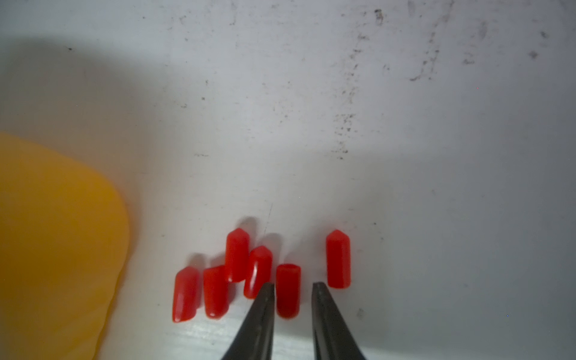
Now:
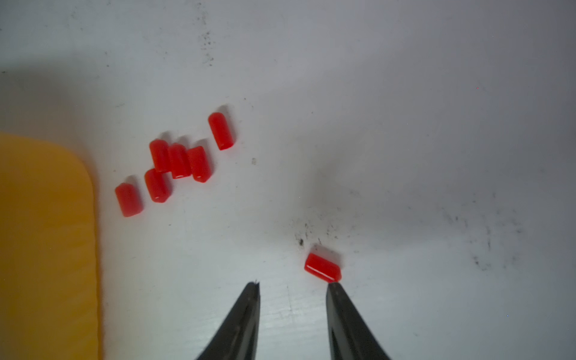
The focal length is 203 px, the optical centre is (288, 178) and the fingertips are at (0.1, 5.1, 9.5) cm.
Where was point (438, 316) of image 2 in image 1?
out of view
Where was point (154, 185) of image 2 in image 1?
[214, 293]
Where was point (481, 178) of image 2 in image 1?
out of view
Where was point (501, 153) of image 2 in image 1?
out of view
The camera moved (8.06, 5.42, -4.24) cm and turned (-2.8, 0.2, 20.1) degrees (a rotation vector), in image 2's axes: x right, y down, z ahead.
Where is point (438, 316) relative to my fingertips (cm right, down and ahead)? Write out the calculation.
In image 1: out of view, so can't triangulate
Depth by eye: about 13.3 cm
Right of the camera: about 9.9 cm
Down from the camera: about 8.5 cm
From the fingertips = (right, down, depth) - fingertips = (9.9, 8.5, 13.3) - (0.1, 5.1, 9.5) = (9.8, 3.4, 3.8) cm
Would the fingertips close on that exact spot? no
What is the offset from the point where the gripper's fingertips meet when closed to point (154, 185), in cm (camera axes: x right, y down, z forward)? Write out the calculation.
In image 1: (214, 293)
Lens distortion: small
Without the rotation = (214, 293) rotated by (2.8, -0.2, -20.1) degrees = (256, 298)
Disparity in y = 298 - 185 = 113 px
Pixels from centre = 298 - 178 = 120 px
Depth = (focal length * move down - pixels from centre * move ahead) / disparity = (203 * 5.42 - 120 * (-4.24)) / 113 = (1100.26 - (-508.8)) / 113 = 1609.06 / 113 = 14.2 cm
Right of the camera = (x - centre x) * depth / focal length = (154 - 288) * 14.2 / 203 = -9.4 cm
Down from the camera = (y - centre y) * depth / focal length = (185 - 178) * 14.2 / 203 = 0.5 cm
From the fingertips = (right, down, depth) - fingertips = (-9.4, 0.5, 14.2) - (0.1, 5.1, 9.5) = (-9.5, -4.6, 4.7) cm
Would the fingertips close on that exact spot? no
